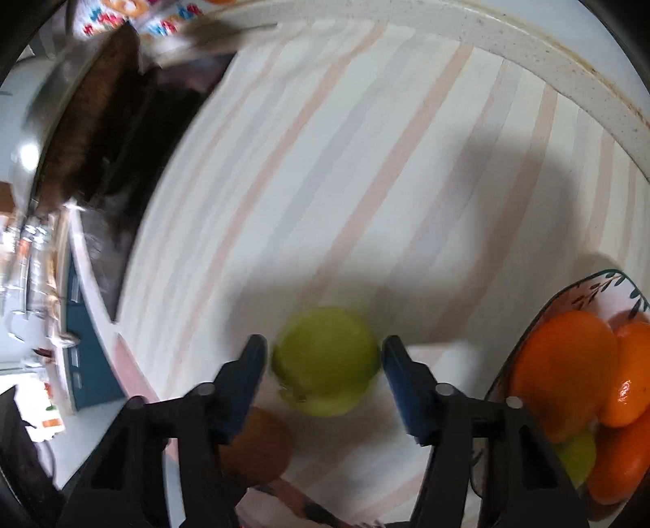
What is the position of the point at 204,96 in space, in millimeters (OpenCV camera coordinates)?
(-139, -210, 214)

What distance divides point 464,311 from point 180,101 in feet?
1.263

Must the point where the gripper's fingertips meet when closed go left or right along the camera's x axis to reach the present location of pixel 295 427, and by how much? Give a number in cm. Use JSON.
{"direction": "left", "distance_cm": 2.1}

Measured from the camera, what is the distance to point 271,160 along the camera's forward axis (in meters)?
0.173

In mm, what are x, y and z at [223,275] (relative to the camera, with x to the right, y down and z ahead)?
(-78, -1, 186)

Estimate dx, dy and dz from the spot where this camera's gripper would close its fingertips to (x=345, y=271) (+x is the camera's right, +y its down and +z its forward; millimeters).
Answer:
(12, -39, 22)

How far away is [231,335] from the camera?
0.182 metres

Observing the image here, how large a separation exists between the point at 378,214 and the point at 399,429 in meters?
0.135

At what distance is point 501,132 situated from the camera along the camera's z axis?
4.46 inches

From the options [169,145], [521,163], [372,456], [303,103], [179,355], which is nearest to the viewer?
[521,163]

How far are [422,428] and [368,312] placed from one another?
0.085 m

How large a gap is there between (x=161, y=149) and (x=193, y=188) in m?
0.111

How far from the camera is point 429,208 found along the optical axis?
133 millimetres

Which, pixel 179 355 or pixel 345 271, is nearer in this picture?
pixel 345 271

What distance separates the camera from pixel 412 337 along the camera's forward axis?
0.135 meters

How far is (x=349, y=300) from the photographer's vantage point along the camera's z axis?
15.0 centimetres

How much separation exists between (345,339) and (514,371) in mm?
81

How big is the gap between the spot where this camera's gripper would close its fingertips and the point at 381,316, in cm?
3.8

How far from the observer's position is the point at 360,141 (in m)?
0.149

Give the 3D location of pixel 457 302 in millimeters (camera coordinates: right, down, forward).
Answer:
(75, 15, 127)

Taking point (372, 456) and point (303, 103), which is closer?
point (372, 456)

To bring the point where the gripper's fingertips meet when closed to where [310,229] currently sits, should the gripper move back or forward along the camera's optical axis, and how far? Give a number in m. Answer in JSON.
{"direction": "forward", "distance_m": 0.031}

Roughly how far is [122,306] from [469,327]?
38.1cm

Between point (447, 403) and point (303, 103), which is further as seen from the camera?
point (303, 103)

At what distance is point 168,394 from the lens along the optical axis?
0.219m

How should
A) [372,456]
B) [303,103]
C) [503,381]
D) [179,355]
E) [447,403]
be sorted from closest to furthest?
[447,403]
[503,381]
[372,456]
[303,103]
[179,355]

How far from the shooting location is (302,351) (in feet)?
0.337
